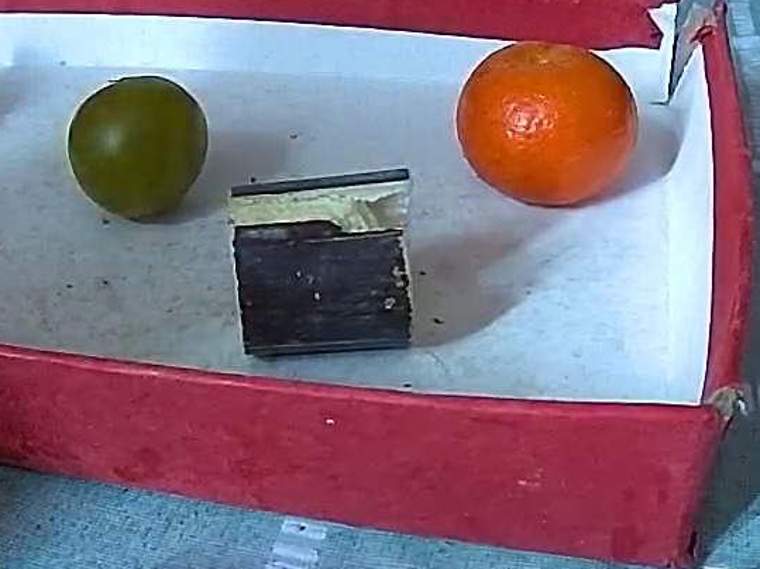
(1) Check whether the small orange @ [549, 121] measures more than 20mm from side to side.
Solution: Yep
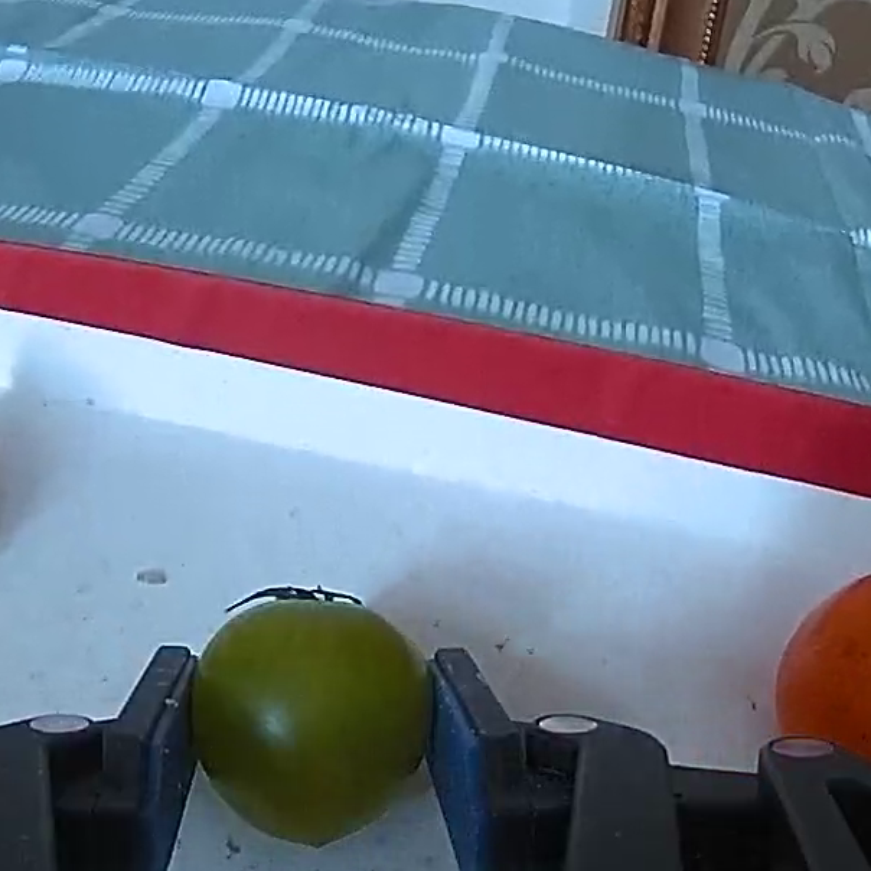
(2) Check whether the green fruit @ [307, 695] measures more than 51mm from side to side.
Solution: Nope
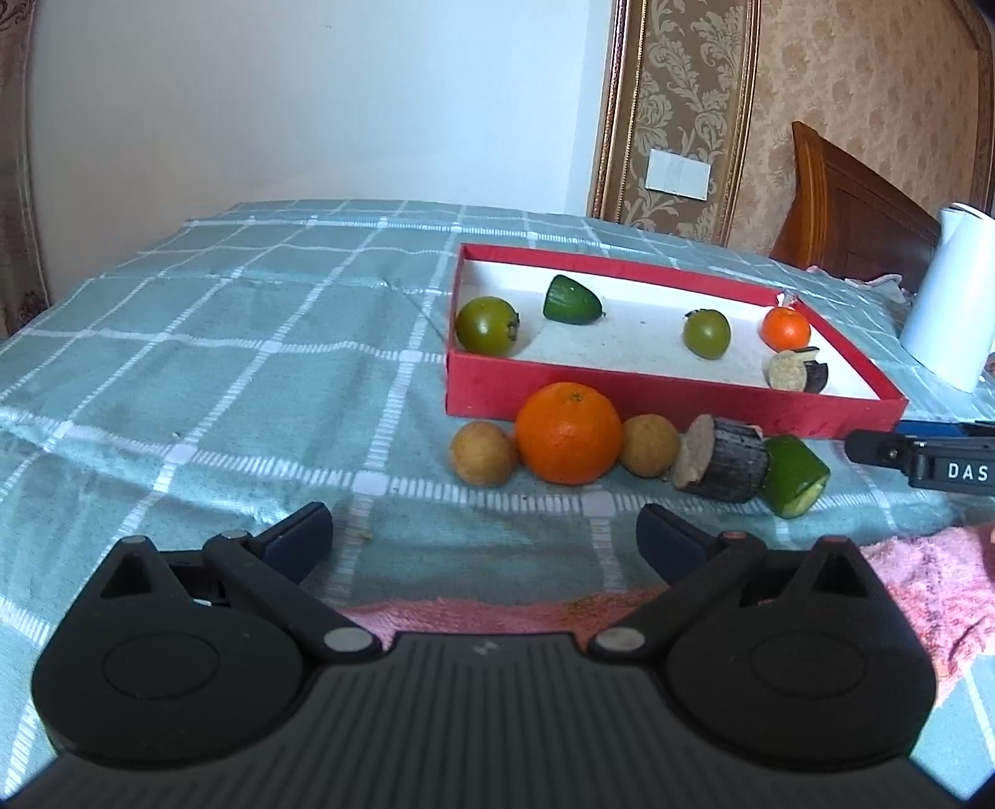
(3) Check whether the big orange @ [568, 430] measures more than 80mm from side to side.
Solution: Nope
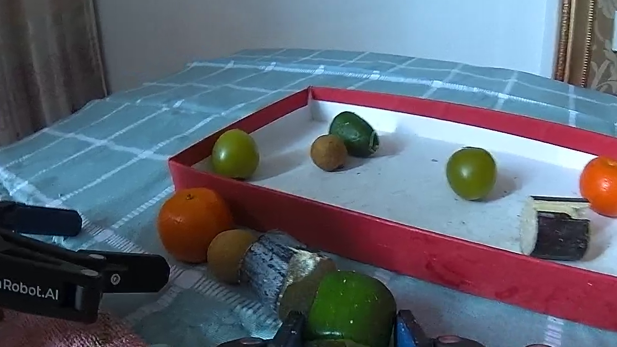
(4) Check whether the brown ball @ [326, 152] measures more than 10mm from side to side.
Solution: Yep
